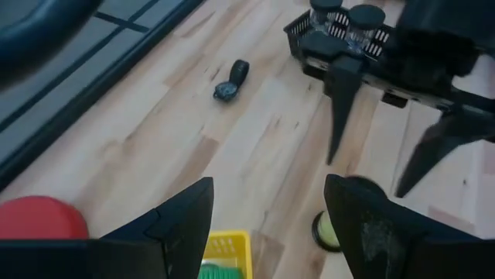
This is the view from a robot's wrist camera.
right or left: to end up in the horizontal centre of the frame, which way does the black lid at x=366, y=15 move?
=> left
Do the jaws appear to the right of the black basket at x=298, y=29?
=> nope
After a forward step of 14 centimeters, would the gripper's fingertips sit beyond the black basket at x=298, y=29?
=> nope
